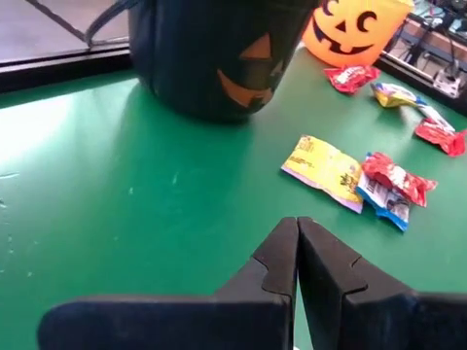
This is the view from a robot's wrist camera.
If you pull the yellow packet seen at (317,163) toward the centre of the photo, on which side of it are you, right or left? left
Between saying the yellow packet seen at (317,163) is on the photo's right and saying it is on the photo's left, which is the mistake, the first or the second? the second
